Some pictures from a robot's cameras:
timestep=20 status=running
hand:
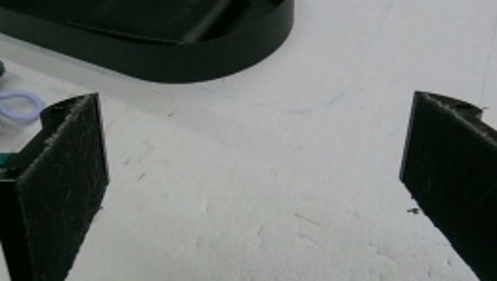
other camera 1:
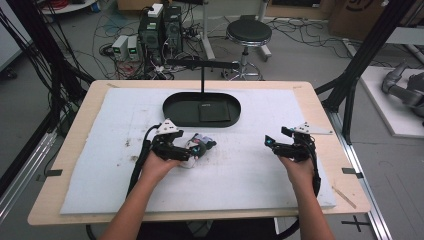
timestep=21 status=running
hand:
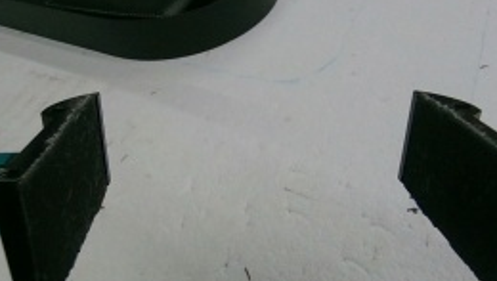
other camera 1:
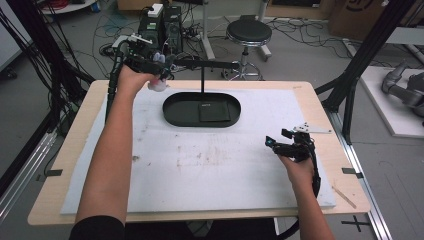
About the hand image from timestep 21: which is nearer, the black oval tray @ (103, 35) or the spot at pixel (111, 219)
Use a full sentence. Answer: Of the black oval tray @ (103, 35) and the spot at pixel (111, 219), the one in front from the camera's view is the spot at pixel (111, 219).
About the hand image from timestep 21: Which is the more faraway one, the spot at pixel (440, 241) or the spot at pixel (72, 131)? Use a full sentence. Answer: Given the spot at pixel (440, 241) and the spot at pixel (72, 131), the farther one from the lens is the spot at pixel (440, 241).
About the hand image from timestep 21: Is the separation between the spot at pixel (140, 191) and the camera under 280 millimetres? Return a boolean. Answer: True
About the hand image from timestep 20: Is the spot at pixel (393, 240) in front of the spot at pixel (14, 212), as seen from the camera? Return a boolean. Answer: False
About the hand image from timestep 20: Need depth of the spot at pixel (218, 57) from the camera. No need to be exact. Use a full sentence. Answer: The camera is separated from the spot at pixel (218, 57) by 262 millimetres.
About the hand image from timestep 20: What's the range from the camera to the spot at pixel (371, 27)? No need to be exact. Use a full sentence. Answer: The estimated depth of the spot at pixel (371, 27) from the camera is 302 millimetres.
